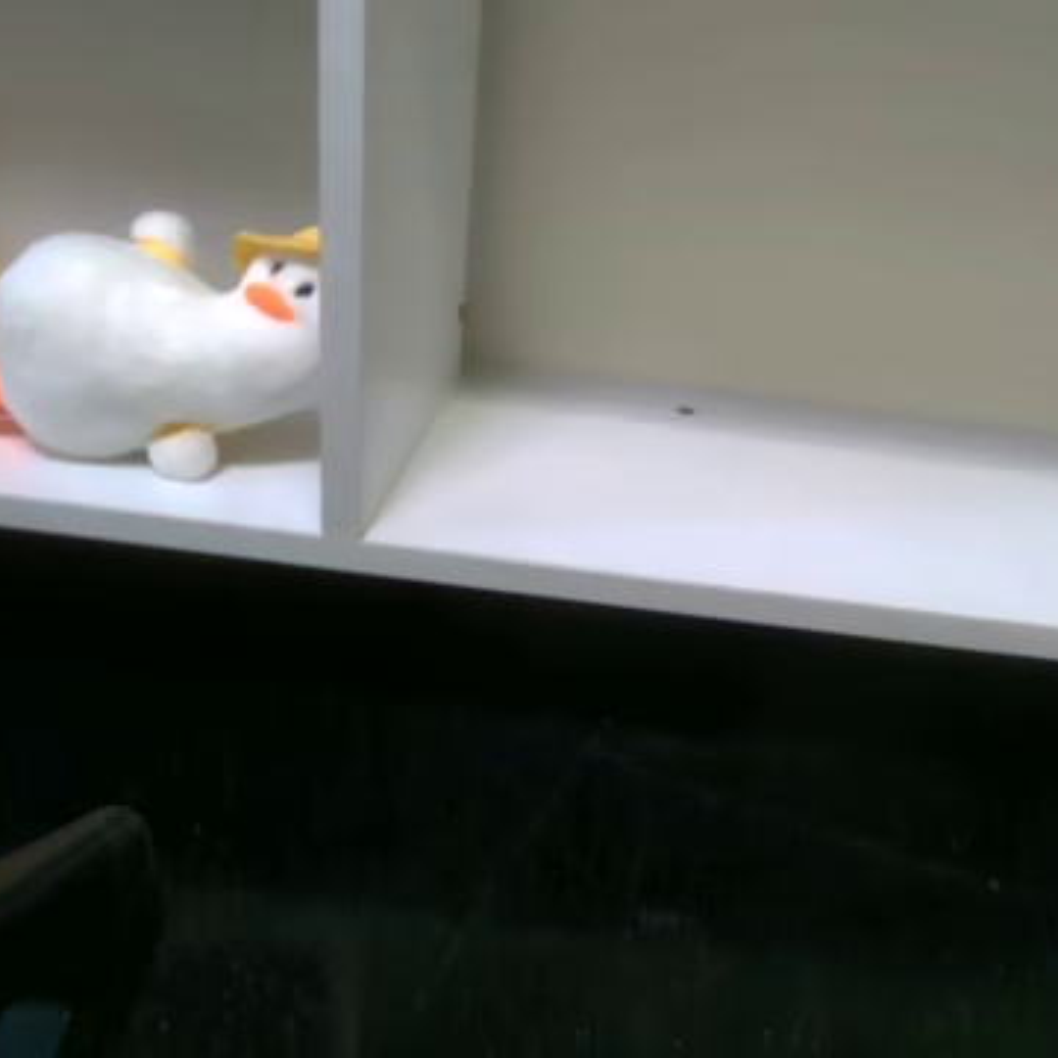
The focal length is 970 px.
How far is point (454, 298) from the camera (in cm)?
43.3
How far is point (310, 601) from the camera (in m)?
0.45
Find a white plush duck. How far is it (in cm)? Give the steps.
Position in the image: (142, 362)
Endpoints: (65, 454), (90, 235)
Span in the image = √((90 − 65)² + (454 − 235)²) = 220 px
Real span ≈ 7.6 cm
Depth = focal length × real span ÷ span in the image = 970 × 7.6 ÷ 220 = 33.5 cm
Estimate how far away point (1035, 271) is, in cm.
45.5
